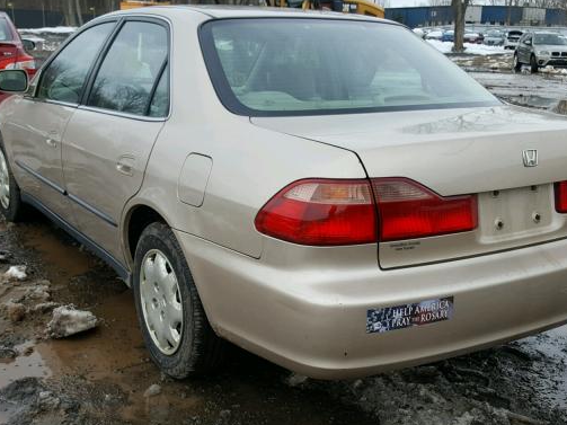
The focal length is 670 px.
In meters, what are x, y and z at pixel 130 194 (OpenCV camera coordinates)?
(-0.68, -0.08, 3.04)

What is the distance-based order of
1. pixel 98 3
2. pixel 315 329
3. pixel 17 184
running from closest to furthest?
pixel 315 329 → pixel 17 184 → pixel 98 3

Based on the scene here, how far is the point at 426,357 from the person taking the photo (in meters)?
2.27

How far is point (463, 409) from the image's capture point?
8.99 ft

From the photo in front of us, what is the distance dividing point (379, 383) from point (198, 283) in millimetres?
950

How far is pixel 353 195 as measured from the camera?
2.16m

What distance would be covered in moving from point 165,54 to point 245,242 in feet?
4.07

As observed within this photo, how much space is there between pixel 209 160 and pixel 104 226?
114 cm

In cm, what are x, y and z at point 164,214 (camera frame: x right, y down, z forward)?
(-48, 1, 274)

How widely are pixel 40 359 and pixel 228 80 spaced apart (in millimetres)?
1619

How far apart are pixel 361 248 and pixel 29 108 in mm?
3163

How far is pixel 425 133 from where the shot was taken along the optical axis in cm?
240

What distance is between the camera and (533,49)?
2846 cm

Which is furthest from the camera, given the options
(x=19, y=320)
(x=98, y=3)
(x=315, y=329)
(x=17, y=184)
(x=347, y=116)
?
(x=98, y=3)

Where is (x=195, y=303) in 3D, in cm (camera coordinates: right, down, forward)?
(-35, 36, 267)

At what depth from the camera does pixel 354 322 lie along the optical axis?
83.3 inches

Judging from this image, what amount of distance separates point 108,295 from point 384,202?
2345 mm

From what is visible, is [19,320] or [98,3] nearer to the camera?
[19,320]

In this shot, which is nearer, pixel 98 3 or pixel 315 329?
pixel 315 329

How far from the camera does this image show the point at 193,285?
2666mm

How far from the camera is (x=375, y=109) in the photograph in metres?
2.84

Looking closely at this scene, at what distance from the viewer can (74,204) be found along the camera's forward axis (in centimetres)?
382

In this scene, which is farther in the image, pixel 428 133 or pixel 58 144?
pixel 58 144
